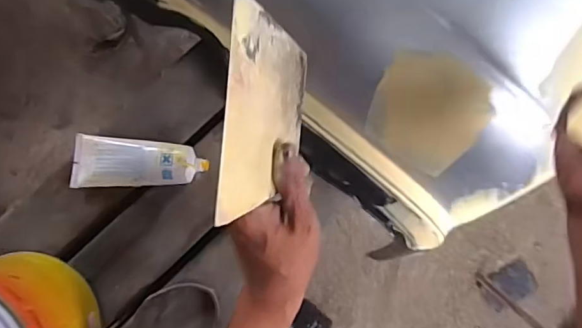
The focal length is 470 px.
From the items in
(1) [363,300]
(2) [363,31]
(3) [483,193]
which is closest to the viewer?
(2) [363,31]

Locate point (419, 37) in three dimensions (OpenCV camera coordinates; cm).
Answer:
(10.8, -10.7, 40.6)

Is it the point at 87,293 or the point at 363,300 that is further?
the point at 363,300

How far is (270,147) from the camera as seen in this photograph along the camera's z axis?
325 millimetres

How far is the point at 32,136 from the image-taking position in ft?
3.558

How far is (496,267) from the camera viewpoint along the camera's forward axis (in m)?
1.089

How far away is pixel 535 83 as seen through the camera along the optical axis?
1.356ft

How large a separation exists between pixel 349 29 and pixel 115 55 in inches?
34.83

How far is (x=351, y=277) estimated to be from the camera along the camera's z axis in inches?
42.01

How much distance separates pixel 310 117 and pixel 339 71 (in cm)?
5.5

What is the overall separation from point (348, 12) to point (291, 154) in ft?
0.503

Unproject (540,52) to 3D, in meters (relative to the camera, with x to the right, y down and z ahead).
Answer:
(0.208, -0.094, 0.412)

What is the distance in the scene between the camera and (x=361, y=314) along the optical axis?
41.73 inches

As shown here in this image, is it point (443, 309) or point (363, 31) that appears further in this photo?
point (443, 309)

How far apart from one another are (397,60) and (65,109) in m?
0.946

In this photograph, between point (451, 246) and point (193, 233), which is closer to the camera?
point (193, 233)

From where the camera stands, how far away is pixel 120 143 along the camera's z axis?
0.467 m

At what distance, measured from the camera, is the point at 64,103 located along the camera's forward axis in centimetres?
110.3

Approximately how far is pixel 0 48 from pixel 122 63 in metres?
0.305

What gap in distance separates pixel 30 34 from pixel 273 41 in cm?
105.0

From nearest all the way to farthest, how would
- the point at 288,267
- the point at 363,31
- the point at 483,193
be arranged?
the point at 288,267 → the point at 363,31 → the point at 483,193

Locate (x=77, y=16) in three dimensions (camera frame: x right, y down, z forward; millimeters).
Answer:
(-544, -376, 1140)

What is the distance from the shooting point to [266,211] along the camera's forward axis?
32.6 centimetres
